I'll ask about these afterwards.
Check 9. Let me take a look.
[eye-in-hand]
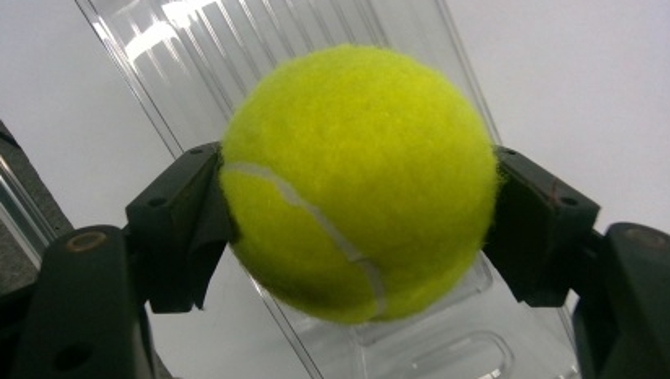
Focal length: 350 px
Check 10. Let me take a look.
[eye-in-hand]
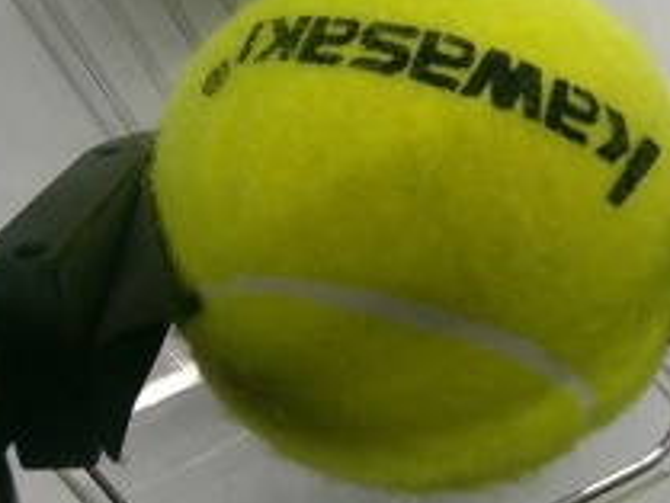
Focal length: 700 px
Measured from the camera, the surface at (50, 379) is 7.8 cm away.
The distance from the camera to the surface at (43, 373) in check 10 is 7.7 cm.
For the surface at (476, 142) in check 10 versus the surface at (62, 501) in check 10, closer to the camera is the surface at (476, 142) in check 10.
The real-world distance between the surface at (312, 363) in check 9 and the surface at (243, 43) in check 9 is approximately 18.9 cm.
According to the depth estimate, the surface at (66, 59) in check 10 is 14.2 cm from the camera.
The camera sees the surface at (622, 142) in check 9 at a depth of 19.6 cm.
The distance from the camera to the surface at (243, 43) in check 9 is 17.5 cm.
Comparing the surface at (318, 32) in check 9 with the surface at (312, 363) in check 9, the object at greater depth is the surface at (312, 363) in check 9.
